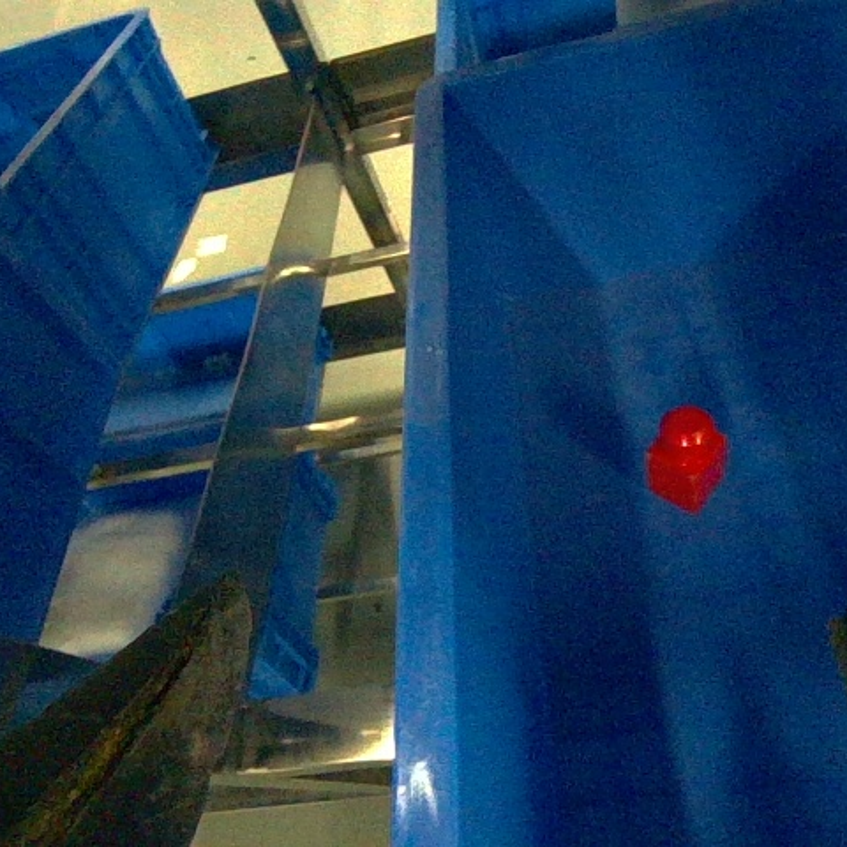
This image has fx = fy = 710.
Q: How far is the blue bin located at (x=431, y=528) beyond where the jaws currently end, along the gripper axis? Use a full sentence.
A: Only counting the approach direction, the blue bin located at (x=431, y=528) is forward of the fingertip plane by 10.4 cm.
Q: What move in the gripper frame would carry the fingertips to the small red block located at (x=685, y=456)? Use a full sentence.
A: Using the gripper's own axes, the move from the fingertips to the small red block located at (x=685, y=456) is 9.3 cm right, 12.1 cm down and 23.7 cm forward.
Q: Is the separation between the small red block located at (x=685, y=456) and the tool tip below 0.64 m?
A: Yes
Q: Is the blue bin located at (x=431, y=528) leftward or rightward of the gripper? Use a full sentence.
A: With the gripper as reference, the blue bin located at (x=431, y=528) sits to the left.
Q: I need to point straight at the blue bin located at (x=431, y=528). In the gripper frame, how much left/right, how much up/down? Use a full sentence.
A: The sideways and vertical offset from the gripper's axis to the blue bin located at (x=431, y=528) is 2.6 cm left and 6.8 cm down.
